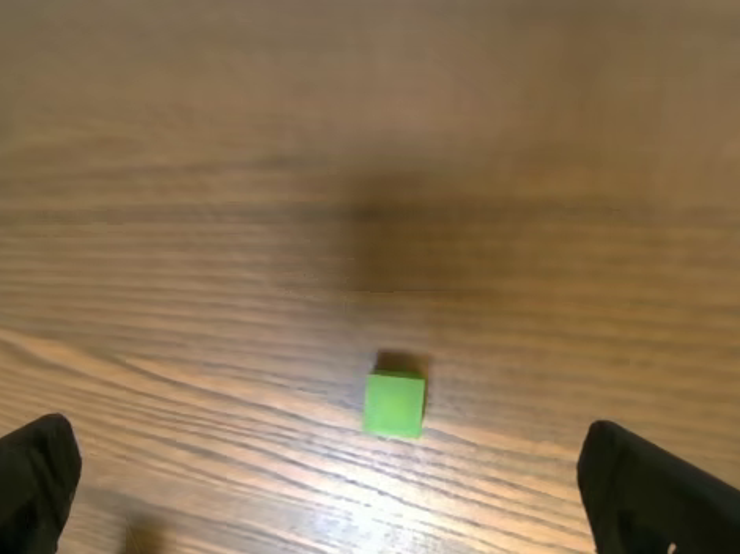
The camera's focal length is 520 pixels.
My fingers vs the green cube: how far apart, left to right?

1.2 inches to the right.

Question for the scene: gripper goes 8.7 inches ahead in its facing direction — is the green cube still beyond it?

No.

